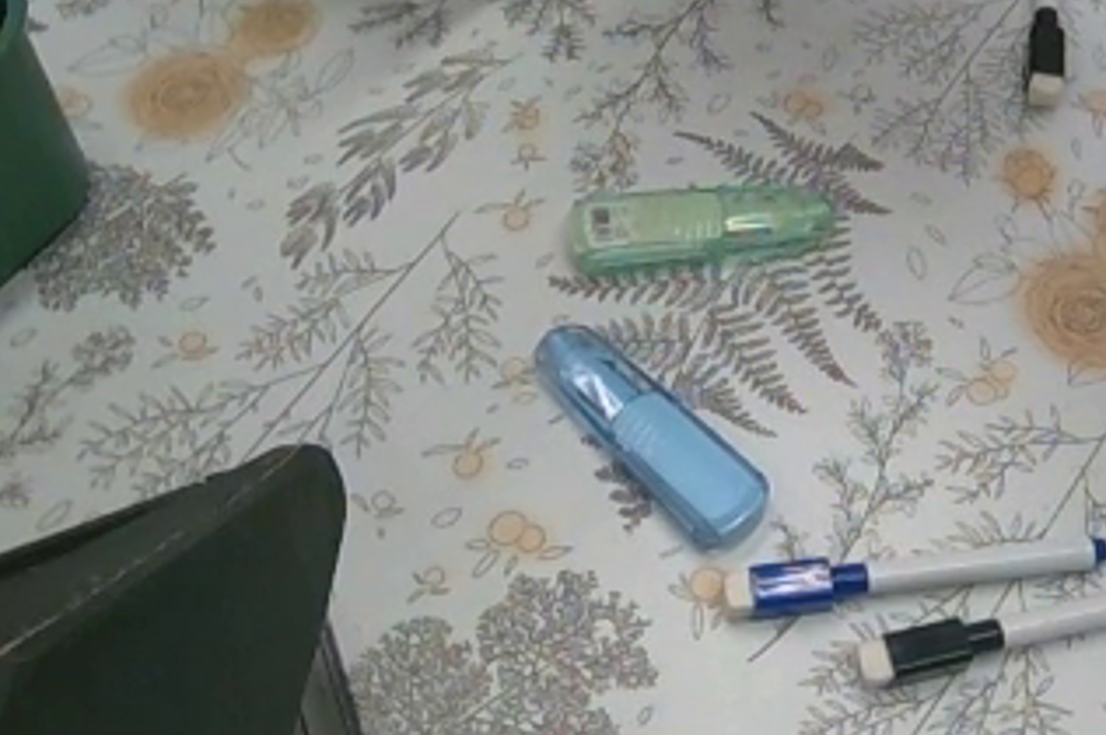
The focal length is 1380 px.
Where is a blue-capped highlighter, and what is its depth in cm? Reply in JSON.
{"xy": [631, 418], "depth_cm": 40.1}
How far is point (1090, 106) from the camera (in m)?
0.488
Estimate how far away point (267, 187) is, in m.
0.453
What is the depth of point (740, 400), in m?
0.421
